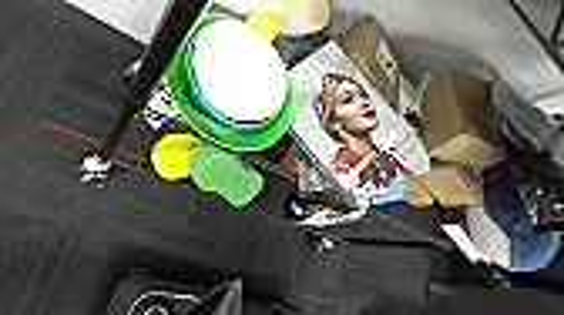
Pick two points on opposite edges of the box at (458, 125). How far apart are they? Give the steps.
Actual span ≈ 18.4 cm
Endpoints: (446, 74), (468, 161)
Span in the image = √((468 - 446)² + (161 - 74)²) = 90 px
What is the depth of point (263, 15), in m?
0.476
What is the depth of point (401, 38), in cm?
65.3
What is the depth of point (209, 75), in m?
0.398
